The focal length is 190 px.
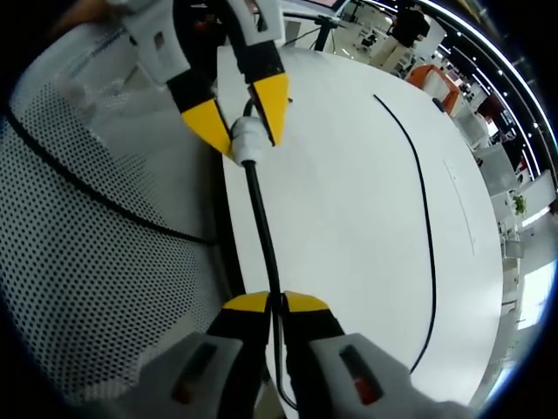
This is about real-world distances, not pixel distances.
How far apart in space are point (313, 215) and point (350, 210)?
0.06 meters

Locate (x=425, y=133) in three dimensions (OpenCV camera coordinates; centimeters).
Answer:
(43.3, -23.1, 37.7)

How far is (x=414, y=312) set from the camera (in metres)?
0.20

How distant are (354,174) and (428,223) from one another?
180 millimetres

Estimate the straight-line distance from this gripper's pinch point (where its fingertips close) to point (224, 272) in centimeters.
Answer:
8.5

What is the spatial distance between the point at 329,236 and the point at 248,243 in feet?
0.30

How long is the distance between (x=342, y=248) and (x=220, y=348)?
0.611ft

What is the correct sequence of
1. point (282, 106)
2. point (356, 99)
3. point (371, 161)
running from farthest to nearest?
point (356, 99) → point (371, 161) → point (282, 106)

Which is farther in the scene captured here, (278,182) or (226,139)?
(278,182)

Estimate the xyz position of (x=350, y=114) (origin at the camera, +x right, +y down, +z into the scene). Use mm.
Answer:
(140, -188, 303)

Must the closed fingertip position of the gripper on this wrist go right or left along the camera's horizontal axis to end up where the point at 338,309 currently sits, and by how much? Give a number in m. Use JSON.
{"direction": "right", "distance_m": 0.064}

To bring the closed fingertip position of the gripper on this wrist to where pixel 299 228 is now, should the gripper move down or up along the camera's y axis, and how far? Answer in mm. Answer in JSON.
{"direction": "up", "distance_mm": 43}

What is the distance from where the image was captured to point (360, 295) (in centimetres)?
19.1

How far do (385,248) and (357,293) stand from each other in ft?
0.25

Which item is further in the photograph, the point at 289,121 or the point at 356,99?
the point at 356,99

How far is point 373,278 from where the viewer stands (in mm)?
202

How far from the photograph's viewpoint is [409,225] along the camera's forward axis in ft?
0.79

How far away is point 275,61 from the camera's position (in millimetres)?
74

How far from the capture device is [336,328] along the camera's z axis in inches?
2.54

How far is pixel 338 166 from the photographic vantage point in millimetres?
248

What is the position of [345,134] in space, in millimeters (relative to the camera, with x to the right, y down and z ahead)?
(112, -129, 277)

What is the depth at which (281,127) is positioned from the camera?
0.336 ft

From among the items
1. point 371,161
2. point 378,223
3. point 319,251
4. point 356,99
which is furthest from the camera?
point 356,99

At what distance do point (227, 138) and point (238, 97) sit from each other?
227mm

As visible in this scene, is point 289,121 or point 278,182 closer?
point 278,182

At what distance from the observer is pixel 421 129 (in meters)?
0.38

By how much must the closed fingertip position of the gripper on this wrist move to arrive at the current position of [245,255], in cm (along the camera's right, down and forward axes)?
(-3.9, -1.7, 5.9)
